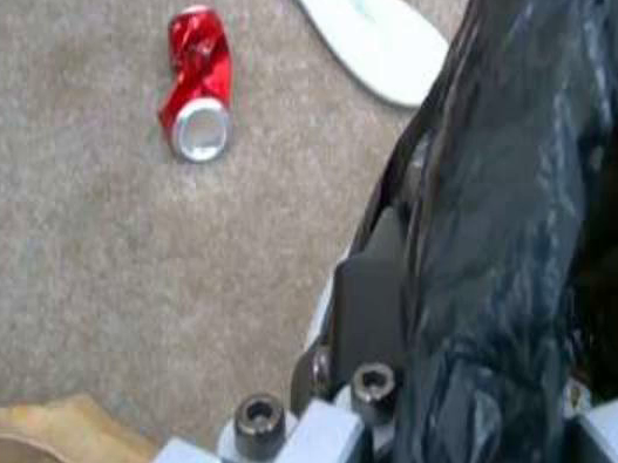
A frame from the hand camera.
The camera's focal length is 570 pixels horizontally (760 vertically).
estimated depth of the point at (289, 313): 0.505 m
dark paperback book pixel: dark paperback book not visible
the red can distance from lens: 0.552 m
